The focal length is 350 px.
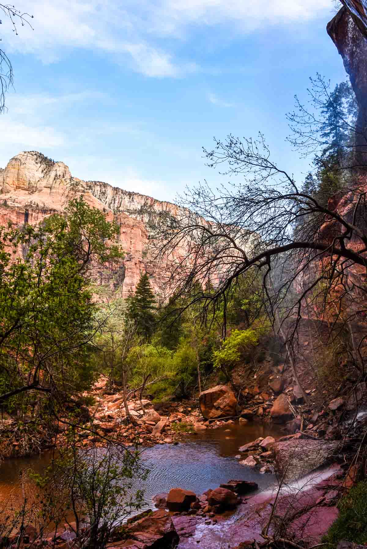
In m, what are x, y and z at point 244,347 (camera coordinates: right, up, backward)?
(4.48, -5.37, -25.72)

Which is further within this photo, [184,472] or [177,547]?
[184,472]

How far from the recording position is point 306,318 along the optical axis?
20.2 m

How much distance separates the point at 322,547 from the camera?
498 cm

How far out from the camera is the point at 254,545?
18.4 feet

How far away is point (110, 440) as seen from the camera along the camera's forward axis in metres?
4.23

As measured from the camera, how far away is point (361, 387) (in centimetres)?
862

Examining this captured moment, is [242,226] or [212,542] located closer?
[242,226]

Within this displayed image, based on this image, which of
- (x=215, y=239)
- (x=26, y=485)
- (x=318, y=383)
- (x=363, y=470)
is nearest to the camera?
(x=215, y=239)

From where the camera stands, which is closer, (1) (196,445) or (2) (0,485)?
(2) (0,485)

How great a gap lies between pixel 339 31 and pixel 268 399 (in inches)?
728

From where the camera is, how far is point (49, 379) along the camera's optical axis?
14.7 ft

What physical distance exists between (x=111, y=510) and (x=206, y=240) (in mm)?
4446

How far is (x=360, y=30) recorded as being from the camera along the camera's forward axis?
5.34 meters

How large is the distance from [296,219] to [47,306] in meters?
4.13

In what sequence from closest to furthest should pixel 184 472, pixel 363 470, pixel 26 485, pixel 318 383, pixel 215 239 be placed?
pixel 215 239, pixel 363 470, pixel 26 485, pixel 184 472, pixel 318 383

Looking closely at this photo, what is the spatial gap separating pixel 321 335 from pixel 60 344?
1162 centimetres

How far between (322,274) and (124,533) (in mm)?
5676

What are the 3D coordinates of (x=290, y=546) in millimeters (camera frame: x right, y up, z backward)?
(1633, -4162, -5379)

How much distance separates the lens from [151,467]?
12.2 m

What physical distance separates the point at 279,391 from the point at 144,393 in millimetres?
9801

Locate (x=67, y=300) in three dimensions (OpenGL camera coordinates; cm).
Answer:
(-212, -48, -641)

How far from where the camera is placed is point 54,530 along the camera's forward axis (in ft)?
24.6
